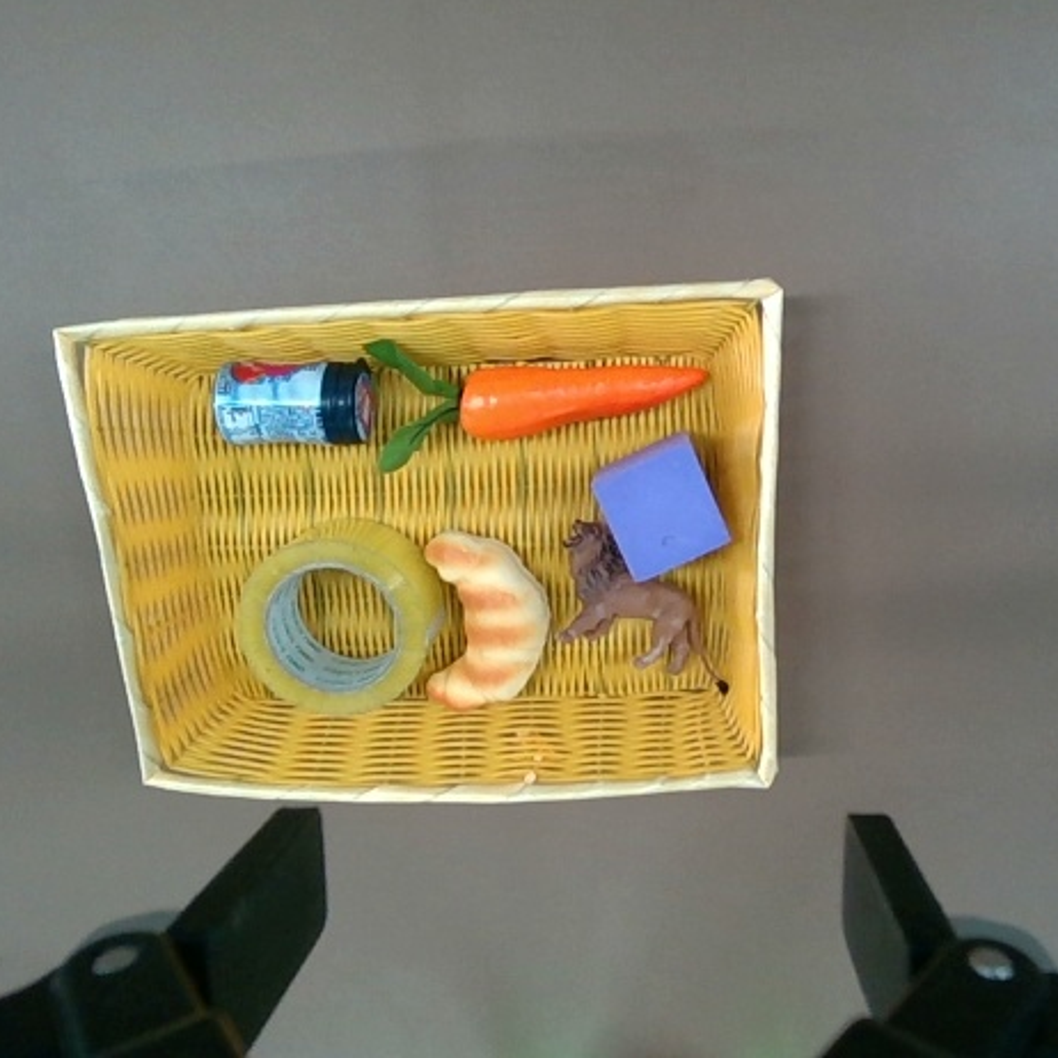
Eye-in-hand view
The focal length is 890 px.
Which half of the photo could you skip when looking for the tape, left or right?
Right
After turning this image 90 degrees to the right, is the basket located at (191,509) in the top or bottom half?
Top
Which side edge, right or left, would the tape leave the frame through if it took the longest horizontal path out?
Right
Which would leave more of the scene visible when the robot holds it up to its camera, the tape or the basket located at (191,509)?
The tape
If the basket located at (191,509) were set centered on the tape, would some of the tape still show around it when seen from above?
No
